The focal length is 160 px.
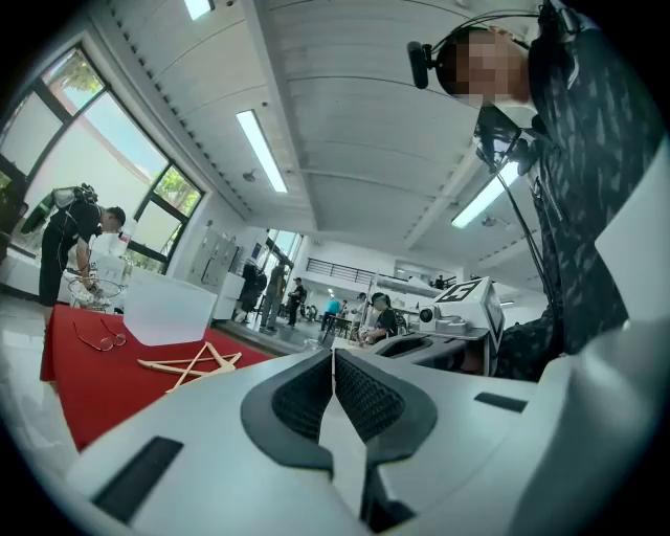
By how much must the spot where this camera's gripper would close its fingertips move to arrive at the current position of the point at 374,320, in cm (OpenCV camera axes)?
(64.7, 81.2, 239.5)

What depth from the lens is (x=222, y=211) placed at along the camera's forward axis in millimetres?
2998

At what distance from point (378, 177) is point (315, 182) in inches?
39.90

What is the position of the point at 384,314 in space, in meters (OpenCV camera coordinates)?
(0.667, 0.613, 2.012)

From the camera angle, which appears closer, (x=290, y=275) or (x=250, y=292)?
(x=250, y=292)

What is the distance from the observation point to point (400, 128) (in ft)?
4.209

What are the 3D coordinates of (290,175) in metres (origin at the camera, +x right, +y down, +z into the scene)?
(-0.733, -1.556, 2.363)

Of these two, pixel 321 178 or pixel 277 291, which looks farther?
pixel 277 291

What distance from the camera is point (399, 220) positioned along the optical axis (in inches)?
110.68

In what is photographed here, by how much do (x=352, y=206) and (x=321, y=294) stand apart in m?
2.902

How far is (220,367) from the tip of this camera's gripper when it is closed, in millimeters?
644

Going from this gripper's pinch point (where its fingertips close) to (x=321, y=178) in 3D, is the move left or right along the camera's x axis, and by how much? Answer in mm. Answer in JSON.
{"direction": "left", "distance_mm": 208}

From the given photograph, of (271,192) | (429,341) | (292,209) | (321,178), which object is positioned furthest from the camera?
(292,209)

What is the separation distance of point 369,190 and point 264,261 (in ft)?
11.883

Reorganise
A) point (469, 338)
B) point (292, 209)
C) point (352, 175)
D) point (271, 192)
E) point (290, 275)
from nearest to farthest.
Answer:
point (469, 338) < point (352, 175) < point (271, 192) < point (292, 209) < point (290, 275)

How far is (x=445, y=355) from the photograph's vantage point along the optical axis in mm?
110

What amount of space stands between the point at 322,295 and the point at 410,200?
355.9 centimetres

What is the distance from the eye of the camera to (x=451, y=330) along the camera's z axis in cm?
14.3

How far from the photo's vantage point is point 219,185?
2.627 m

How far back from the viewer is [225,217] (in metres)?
3.139

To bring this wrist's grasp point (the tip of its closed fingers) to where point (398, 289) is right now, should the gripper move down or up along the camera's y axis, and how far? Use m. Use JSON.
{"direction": "down", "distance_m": 0.353}

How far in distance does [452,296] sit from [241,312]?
171.65 inches

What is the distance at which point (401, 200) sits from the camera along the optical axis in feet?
7.607

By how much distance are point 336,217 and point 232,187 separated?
2.399 m

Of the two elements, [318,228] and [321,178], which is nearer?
[321,178]

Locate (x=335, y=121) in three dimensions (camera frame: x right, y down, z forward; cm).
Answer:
(1.0, -164.1, 139.2)

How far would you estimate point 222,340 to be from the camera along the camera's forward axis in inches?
29.13
